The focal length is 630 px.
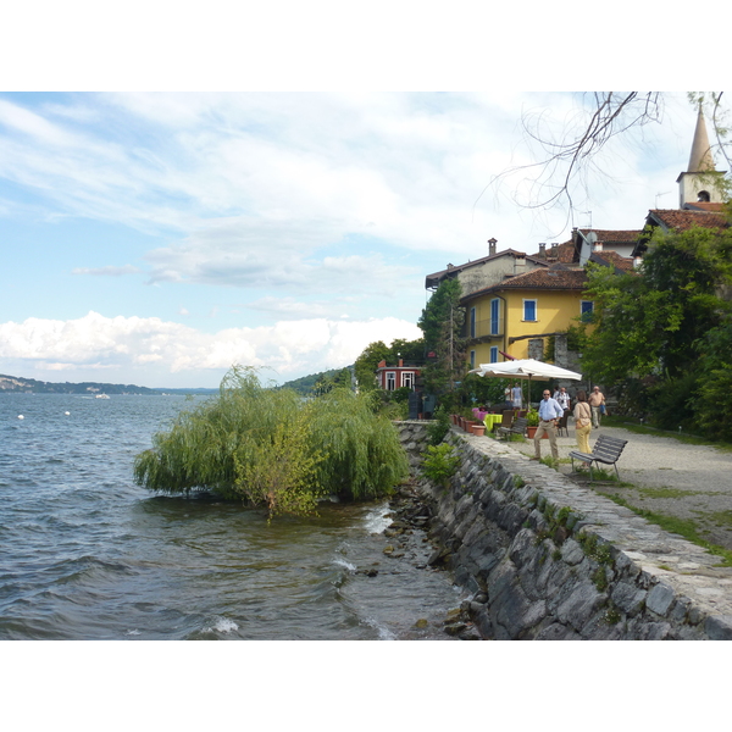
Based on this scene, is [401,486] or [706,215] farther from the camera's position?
[706,215]

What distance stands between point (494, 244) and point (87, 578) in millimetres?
41368

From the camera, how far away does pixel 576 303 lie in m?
35.6

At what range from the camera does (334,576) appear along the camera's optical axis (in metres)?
11.3

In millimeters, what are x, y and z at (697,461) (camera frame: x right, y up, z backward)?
(7533, -2178, -14320)

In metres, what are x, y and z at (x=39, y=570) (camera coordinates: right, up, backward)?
(-6.45, -4.04, -12.45)

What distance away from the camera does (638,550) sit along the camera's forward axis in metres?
6.48

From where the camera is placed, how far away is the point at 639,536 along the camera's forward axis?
716 cm

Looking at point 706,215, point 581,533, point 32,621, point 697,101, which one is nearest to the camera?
point 697,101

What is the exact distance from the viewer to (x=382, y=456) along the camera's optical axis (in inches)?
761

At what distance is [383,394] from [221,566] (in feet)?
79.6

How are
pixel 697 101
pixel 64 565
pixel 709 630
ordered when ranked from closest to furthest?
1. pixel 709 630
2. pixel 697 101
3. pixel 64 565

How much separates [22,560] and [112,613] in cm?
467

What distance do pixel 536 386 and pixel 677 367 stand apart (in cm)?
629

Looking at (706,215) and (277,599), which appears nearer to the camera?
(277,599)

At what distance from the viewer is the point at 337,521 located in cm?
1619

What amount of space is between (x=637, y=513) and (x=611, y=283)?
66.5 ft

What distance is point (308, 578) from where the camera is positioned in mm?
11320

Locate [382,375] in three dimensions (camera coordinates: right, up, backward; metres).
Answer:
(1.22, -0.68, -46.59)

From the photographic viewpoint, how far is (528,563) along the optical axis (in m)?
8.65

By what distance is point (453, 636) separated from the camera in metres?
8.43

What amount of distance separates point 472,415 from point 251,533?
12348mm

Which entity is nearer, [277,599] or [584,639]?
[584,639]
